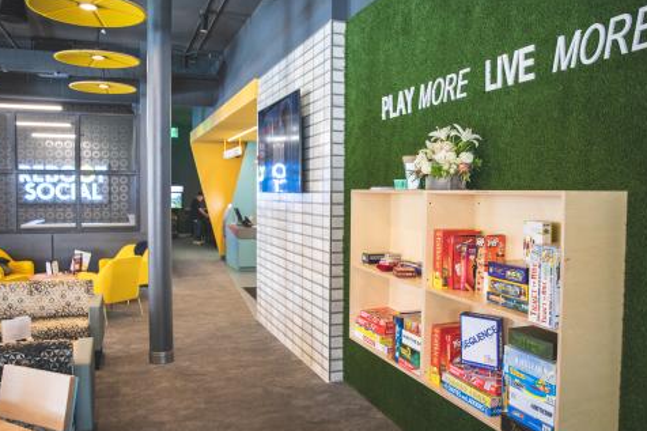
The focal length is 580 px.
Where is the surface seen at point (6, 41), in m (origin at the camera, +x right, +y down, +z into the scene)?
(-5.63, -3.08, 10.36)

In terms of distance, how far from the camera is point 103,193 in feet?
40.2

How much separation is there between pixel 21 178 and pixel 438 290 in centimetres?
1094

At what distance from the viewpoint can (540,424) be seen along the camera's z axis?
2338mm

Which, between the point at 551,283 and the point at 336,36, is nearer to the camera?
the point at 551,283

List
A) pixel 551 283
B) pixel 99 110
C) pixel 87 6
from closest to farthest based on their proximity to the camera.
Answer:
1. pixel 551 283
2. pixel 87 6
3. pixel 99 110

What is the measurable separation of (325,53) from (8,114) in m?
7.30

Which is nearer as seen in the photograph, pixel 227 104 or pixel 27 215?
pixel 227 104

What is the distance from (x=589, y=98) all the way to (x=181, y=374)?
428 cm

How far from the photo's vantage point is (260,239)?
24.9 feet

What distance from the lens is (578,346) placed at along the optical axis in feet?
7.45

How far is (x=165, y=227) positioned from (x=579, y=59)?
173 inches

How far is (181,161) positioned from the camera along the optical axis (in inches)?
892

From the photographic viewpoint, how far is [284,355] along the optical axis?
5.98 metres

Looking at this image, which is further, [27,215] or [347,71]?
[27,215]

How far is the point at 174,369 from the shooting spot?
18.2 feet

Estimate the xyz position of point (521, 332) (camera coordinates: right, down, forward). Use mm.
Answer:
(872, 516, 2539)

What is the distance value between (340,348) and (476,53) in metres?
2.88

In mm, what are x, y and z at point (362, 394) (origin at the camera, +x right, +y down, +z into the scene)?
(325, 1507, 4811)

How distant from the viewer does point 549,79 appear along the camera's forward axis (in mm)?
2782

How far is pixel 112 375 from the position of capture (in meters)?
5.35

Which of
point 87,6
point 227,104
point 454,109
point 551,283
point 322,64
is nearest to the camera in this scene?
point 551,283

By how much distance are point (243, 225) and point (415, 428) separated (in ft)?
29.6
